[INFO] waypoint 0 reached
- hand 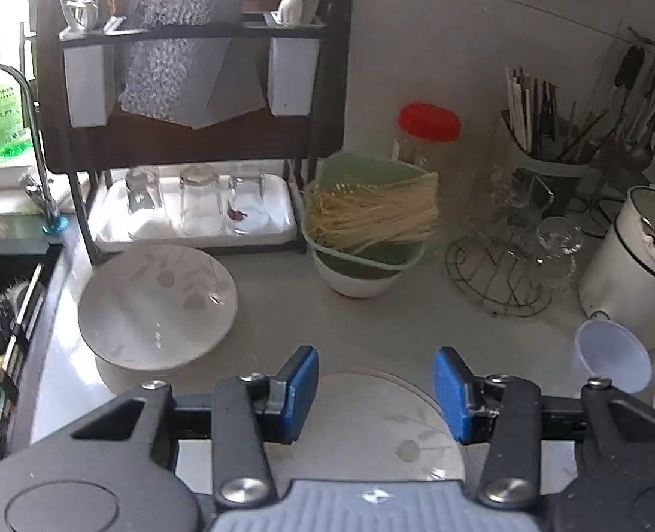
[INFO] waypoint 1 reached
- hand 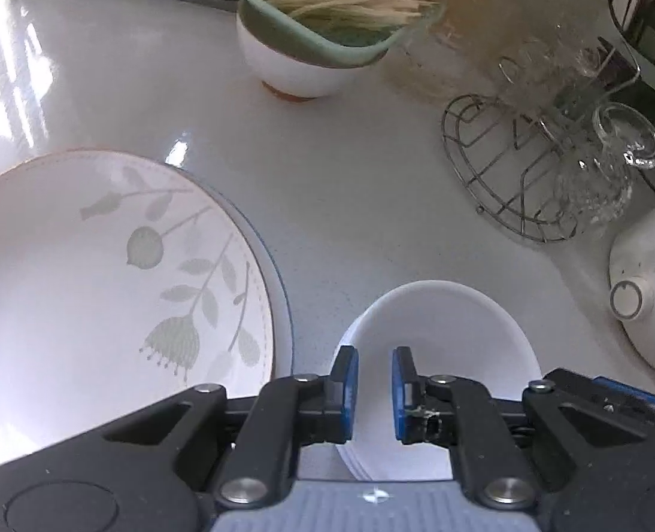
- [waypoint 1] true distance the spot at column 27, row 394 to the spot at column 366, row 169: 27 cm
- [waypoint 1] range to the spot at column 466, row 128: 39 cm
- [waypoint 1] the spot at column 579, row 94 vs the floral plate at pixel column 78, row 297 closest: the floral plate at pixel column 78, row 297
